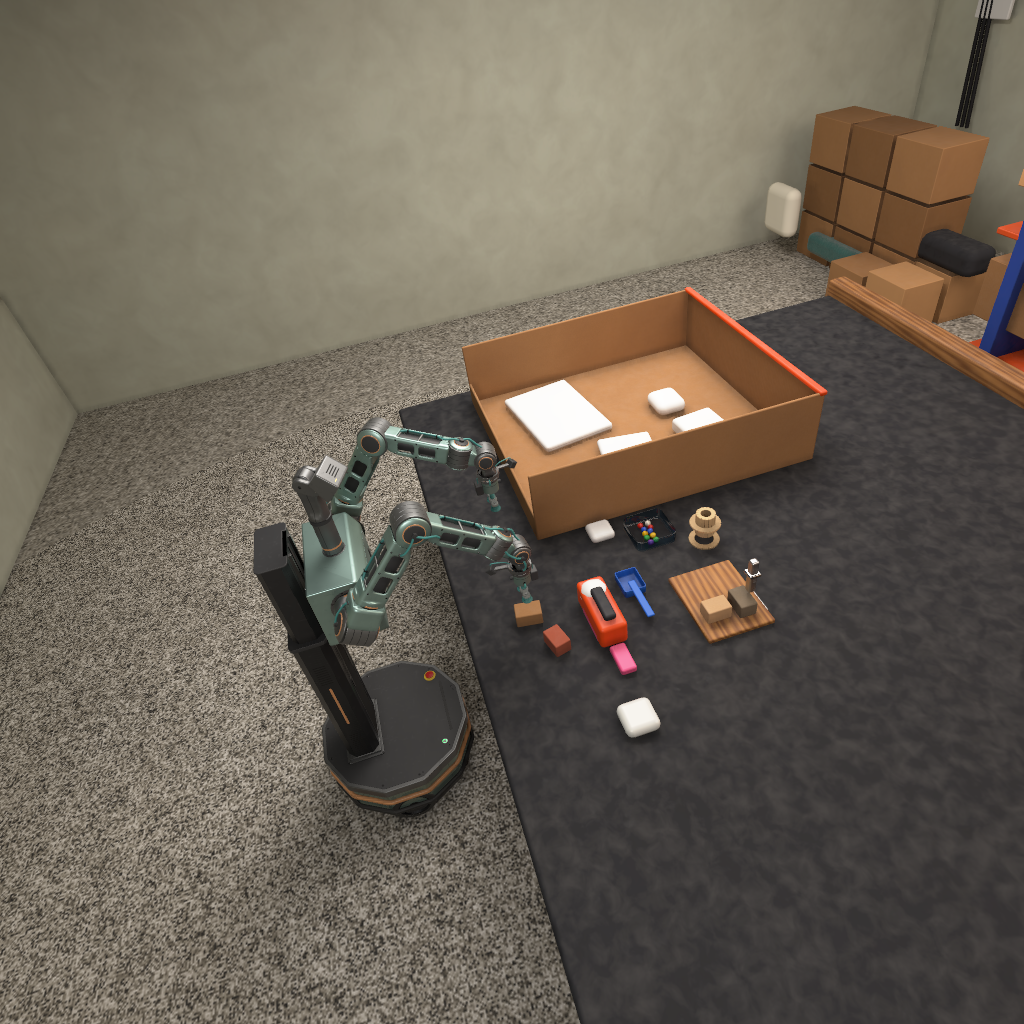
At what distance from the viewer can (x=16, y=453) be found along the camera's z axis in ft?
14.439

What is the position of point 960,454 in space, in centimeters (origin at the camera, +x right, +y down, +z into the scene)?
(167.0, -21.4, 250.8)

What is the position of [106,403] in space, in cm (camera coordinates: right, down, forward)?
(-326.2, -87.3, 541.7)

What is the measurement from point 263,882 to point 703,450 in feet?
7.312

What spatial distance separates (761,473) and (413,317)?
12.754ft

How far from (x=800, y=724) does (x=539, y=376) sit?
6.529 ft

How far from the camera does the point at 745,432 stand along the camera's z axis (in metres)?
2.414

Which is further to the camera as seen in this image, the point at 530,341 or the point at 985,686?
the point at 530,341

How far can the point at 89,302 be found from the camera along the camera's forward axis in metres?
4.940

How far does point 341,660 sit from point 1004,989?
182.5 cm

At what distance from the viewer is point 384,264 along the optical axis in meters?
5.352

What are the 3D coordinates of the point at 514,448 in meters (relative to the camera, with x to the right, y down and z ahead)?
(0.011, -0.273, 2.893)

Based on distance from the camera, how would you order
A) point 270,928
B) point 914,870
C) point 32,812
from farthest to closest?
1. point 32,812
2. point 270,928
3. point 914,870

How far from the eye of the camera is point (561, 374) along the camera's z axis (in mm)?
3263

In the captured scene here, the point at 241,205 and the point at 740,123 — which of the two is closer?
the point at 241,205

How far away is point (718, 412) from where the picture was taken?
113.86 inches

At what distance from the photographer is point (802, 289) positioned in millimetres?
5351

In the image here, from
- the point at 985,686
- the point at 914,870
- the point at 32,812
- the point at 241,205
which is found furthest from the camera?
the point at 241,205

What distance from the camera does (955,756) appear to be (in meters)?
1.680

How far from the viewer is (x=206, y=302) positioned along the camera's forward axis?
5161 millimetres

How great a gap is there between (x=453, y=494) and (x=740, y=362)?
1357 millimetres

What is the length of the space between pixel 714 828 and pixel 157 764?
2.377m

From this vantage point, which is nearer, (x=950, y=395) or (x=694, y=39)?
(x=950, y=395)
